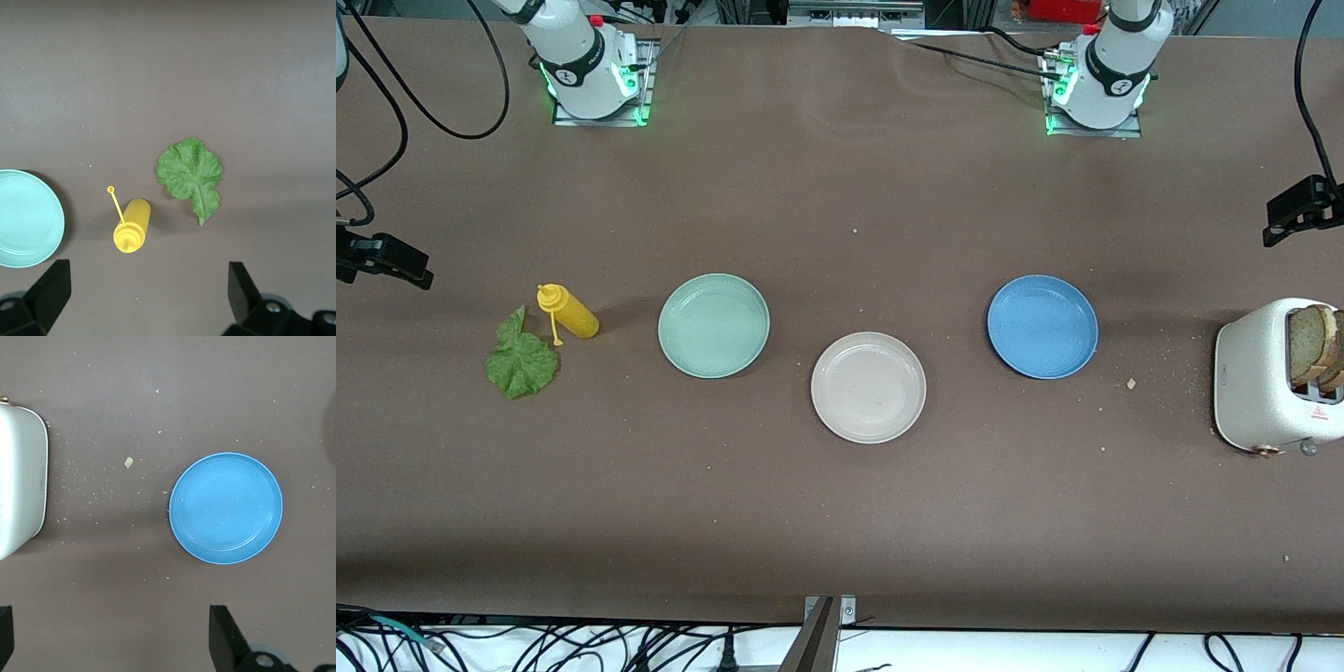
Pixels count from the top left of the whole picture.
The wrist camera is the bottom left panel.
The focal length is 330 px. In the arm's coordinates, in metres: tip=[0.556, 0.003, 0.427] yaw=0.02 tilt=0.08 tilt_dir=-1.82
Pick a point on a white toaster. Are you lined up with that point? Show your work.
White toaster: at (20, 475)
Spot straight below the gripper: (132, 482)
Offset right in the picture ~ -0.148 m
Offset up in the picture ~ 0.034 m
Picture right, in the arm's axes = (cos(yaw), sin(yaw)) = (cos(0.02), sin(0.02)) = (1.000, 0.020)
Picture up, in the arm's axes = (-sin(yaw), cos(yaw)) = (-0.020, 1.000)
Move = offset right * picture right + offset up * picture up = -0.148 * (1.000, 0.020) + 0.034 * (-0.020, 1.000) = (-0.149, 0.031) m
Goal = tip + move = (0.556, 0.003) + (-0.149, 0.031) = (0.407, 0.034) m
Length of the move = sqrt((-0.149)**2 + 0.031**2) = 0.152 m
Lined up (within 0.02 m)? 0.152 >= 0.02, so no
